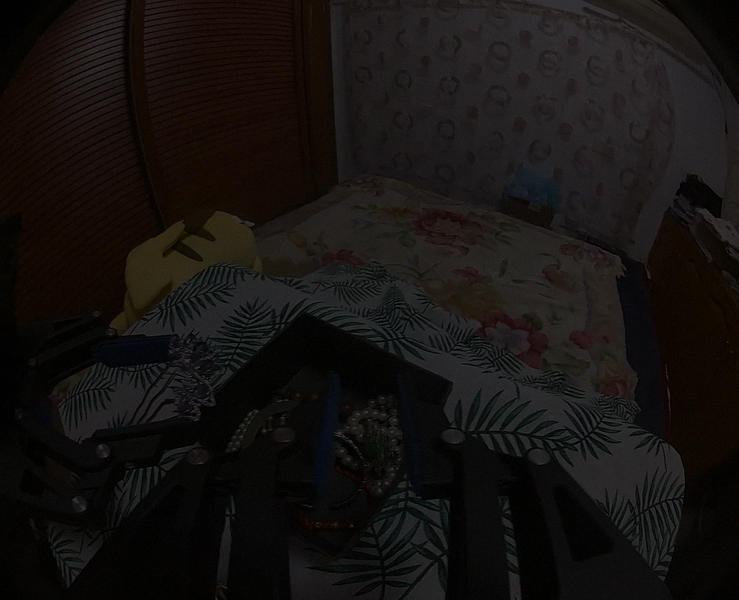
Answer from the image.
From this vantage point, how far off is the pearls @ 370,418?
Close to 19.6 cm.

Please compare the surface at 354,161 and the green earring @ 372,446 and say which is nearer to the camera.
Going with the green earring @ 372,446.

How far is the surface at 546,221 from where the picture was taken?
I'd say 138.3 cm.

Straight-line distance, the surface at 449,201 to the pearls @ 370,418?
roughly 120.4 cm

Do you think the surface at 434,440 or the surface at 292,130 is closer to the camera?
The surface at 434,440 is nearer.

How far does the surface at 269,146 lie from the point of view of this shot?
That's 94.2 cm.

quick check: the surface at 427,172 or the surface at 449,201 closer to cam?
That would be the surface at 449,201.

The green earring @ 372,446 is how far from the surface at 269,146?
Close to 113.9 cm.

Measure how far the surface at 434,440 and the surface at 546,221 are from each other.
About 175.8 cm apart.

